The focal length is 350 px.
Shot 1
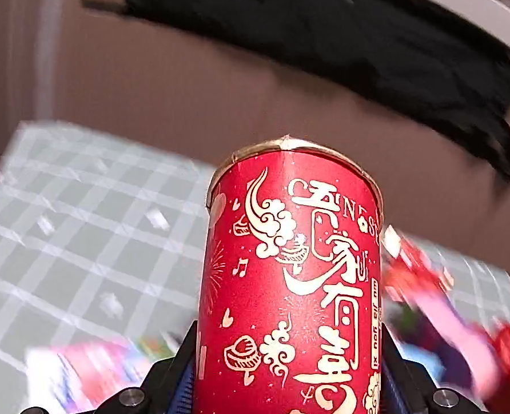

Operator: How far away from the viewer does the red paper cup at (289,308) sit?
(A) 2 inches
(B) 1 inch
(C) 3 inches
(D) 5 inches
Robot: C
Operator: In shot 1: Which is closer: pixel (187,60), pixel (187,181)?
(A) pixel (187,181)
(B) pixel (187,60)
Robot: A
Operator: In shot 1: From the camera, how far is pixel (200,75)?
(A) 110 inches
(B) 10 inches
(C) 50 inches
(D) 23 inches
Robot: D
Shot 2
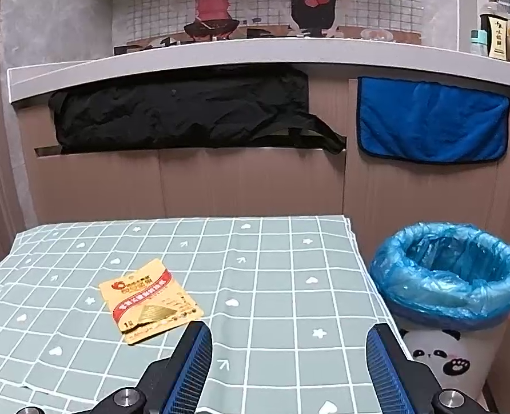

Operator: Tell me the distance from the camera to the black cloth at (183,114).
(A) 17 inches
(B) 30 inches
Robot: B
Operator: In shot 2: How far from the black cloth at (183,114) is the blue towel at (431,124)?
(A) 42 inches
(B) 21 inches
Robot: B
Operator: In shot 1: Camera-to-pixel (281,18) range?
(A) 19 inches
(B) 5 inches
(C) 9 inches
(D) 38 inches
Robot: A
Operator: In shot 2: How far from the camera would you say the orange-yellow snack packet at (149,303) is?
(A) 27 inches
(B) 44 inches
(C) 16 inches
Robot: C
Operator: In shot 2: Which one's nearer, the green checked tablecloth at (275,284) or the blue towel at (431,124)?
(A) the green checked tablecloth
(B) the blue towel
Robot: A
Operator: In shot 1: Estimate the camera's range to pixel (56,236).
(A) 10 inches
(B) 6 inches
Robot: A
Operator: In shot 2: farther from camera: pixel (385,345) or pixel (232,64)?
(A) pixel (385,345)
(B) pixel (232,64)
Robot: B
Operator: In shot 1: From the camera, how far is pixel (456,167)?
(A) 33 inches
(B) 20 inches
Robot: B
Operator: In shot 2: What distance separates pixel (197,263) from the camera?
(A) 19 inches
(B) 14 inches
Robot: A
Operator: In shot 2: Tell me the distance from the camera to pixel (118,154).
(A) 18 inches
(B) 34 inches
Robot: B
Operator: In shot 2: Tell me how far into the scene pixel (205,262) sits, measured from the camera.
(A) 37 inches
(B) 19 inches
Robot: B
